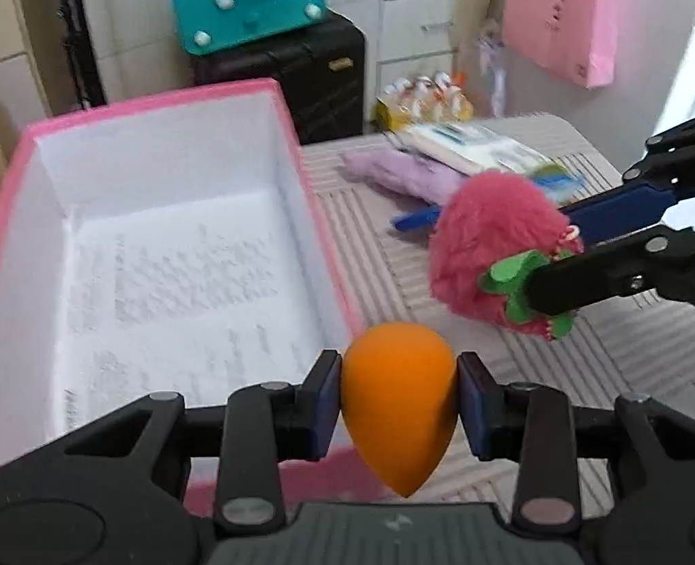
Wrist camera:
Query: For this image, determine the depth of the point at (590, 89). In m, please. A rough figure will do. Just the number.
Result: 1.00
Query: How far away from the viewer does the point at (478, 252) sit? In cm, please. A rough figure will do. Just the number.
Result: 16
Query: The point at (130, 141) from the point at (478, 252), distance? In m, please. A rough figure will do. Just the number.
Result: 0.31
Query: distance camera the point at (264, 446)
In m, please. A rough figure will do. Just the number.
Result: 0.09
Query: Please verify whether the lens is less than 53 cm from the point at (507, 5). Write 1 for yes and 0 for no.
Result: 0
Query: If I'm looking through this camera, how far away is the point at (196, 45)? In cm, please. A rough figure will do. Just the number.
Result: 86
